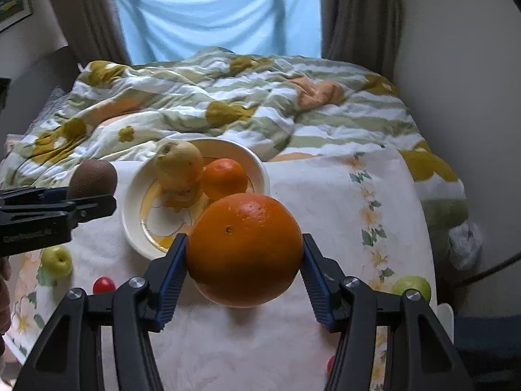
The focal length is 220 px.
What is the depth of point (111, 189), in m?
0.179
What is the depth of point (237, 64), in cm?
99.5
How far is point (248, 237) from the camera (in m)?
0.092
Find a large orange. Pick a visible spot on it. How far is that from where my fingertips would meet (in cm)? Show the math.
Where the fingertips would meet: pixel (244, 244), depth ≈ 12.9 cm
Large orange: pixel (244, 250), depth ≈ 9.0 cm
Forward = object depth − fingertip depth = 9.0 − 12.9 = -3.9 cm
Right of the fingertips ≈ -0.1 cm
Down from the fingertips ≈ -0.8 cm
Total distance = √(forward² + right² + down²) = √((-3.9)² + (-0.1)² + (-0.8)²) = 4.0 cm
